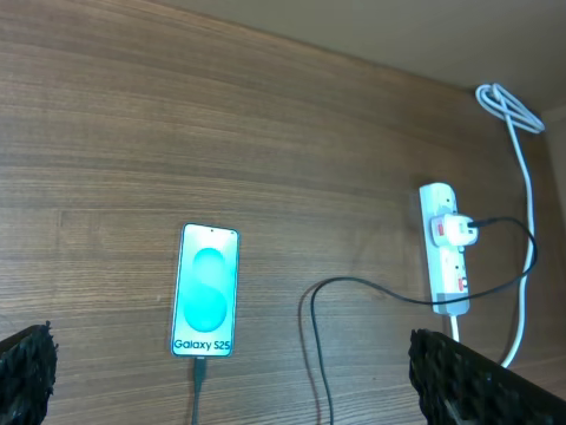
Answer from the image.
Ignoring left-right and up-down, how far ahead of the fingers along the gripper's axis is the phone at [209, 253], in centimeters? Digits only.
31.0
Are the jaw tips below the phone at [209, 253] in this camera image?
yes
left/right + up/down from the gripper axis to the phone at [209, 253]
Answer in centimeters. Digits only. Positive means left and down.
(3.6, 16.6)
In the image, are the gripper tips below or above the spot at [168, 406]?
above
